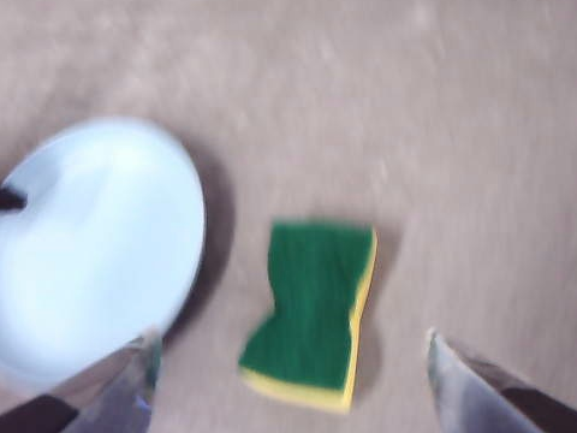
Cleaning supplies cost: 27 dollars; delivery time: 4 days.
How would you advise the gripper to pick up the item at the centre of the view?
Grip it gently across its narrow middle.

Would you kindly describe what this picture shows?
A slightly blurred view from above shows a green and yellow sponge beside a pale, rounded dish-like object on a greyish-brown surface, with gripper fingers at the lower edges.

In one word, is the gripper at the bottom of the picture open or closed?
Open

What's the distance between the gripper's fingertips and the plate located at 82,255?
13.1 in, roughly.

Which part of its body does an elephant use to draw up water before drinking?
An elephant uses its trunk to draw up water.

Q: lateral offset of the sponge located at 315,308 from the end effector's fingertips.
0.5 in right, approximately.

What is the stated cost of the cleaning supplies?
27 dollars

